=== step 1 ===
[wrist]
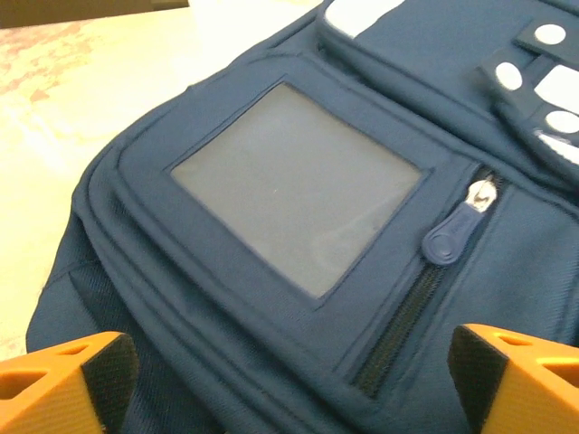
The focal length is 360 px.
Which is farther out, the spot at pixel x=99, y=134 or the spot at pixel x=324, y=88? The spot at pixel x=99, y=134.
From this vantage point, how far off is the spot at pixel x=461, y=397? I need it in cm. About 8.8 cm.
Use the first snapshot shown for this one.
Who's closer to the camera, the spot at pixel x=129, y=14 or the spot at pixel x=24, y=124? The spot at pixel x=24, y=124.
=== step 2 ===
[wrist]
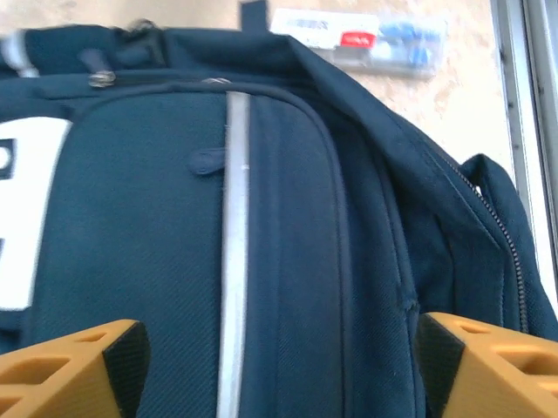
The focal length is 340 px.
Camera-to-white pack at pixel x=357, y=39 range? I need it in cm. About 24.2 cm.
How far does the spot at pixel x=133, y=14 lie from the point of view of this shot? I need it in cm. About 31.0 cm.
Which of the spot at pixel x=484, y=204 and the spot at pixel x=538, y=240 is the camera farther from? The spot at pixel x=538, y=240.
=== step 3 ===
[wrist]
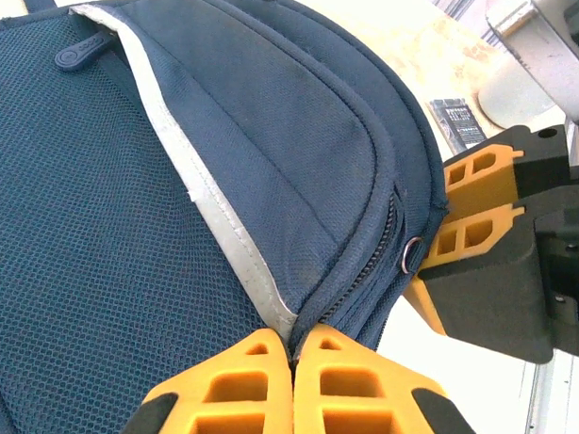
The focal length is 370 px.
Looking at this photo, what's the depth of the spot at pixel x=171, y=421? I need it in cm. About 5.6 cm.
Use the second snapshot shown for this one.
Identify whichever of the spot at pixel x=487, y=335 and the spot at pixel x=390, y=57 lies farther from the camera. The spot at pixel x=390, y=57.
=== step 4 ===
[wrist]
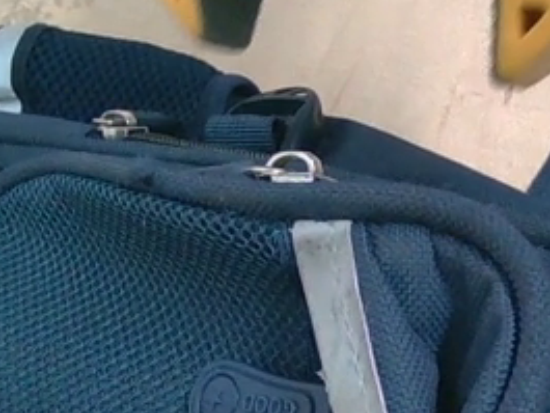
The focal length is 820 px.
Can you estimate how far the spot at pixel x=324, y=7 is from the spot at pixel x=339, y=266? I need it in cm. About 28.1 cm.
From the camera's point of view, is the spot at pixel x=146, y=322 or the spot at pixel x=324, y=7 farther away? The spot at pixel x=324, y=7.
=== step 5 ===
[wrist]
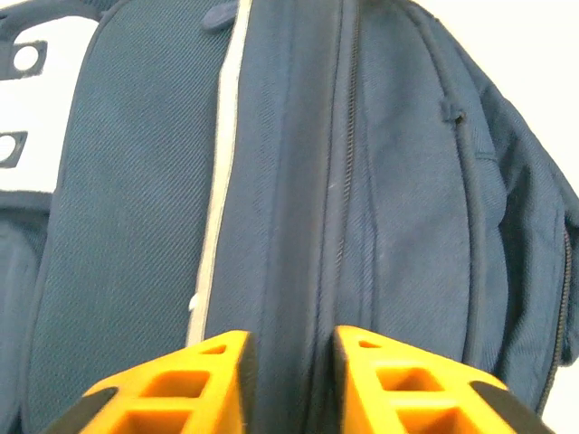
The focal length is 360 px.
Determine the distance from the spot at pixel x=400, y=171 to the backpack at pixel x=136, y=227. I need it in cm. About 10.4 cm.
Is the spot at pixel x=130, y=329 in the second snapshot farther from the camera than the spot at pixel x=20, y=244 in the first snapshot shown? No.
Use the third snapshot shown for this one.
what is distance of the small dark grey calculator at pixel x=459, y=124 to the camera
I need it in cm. About 43.9 cm.
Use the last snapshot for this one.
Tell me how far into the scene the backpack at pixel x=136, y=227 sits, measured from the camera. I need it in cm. About 13.8 cm.
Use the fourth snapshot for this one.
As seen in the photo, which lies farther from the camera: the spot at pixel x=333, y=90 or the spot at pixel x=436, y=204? The spot at pixel x=333, y=90.
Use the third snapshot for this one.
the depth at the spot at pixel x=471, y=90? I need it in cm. About 48.1 cm.
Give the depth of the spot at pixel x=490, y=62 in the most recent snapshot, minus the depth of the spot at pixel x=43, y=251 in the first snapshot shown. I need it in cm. 7.6 cm.
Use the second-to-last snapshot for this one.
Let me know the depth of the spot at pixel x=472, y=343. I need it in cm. About 9.7 cm.
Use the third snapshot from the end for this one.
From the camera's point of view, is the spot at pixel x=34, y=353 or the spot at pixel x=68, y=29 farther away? The spot at pixel x=68, y=29.
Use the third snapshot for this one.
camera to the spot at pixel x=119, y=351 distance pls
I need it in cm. About 13.1 cm.
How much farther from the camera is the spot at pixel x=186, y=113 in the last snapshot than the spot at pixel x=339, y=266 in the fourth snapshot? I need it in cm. 4.9 cm.
